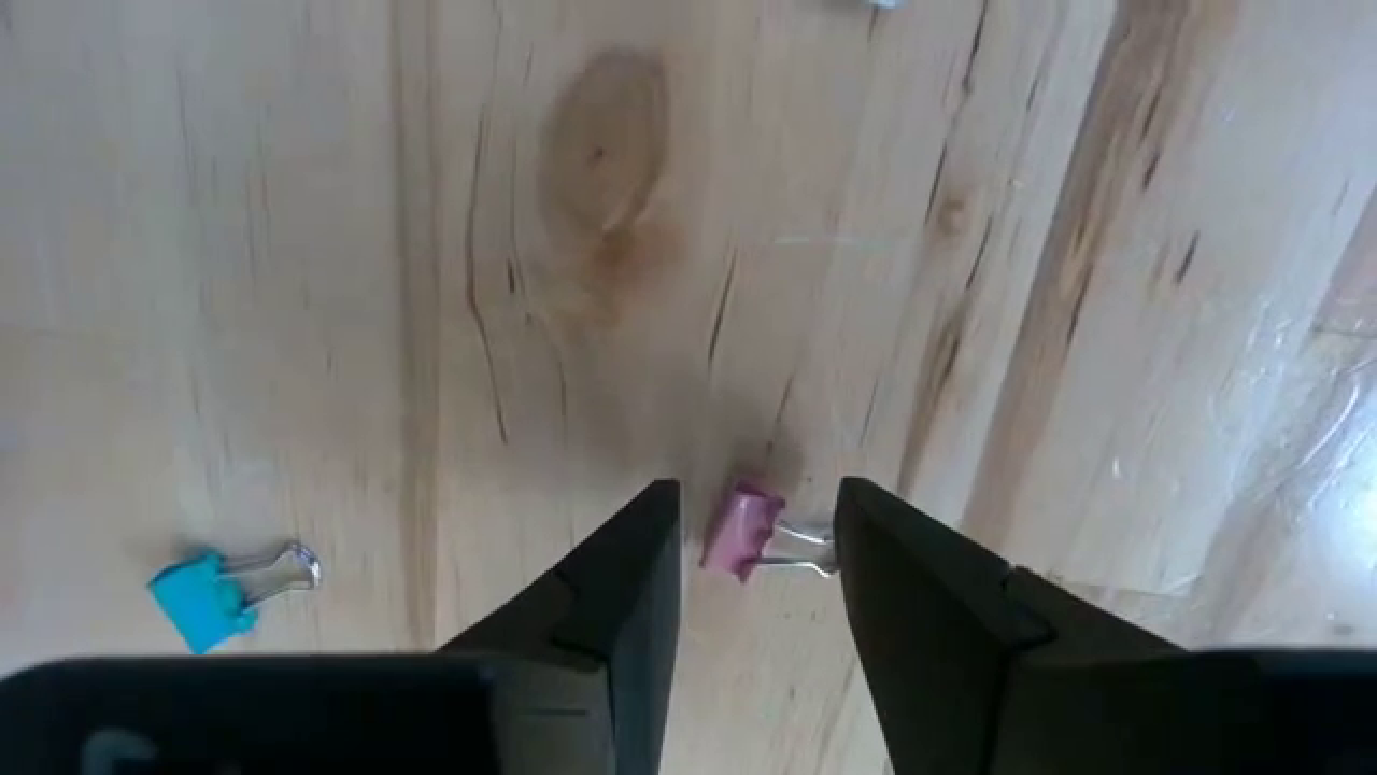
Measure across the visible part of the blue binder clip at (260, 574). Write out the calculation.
Actual size: about 2.7 cm
Endpoints: (170, 618), (310, 551)
Size in the image = sqrt((310 - 170)^2 + (618 - 551)^2) = 155 px
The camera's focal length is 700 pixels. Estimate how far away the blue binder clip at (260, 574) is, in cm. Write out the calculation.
Depth = focal length * actual size / size in the image = 700 * 2.7 / 155 = 12.2 cm
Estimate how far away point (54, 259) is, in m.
0.105
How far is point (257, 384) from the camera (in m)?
0.111
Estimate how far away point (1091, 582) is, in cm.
12.2
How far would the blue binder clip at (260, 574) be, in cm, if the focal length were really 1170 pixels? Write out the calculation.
Depth = focal length * actual size / size in the image = 1170 * 2.7 / 155 = 20.4 cm
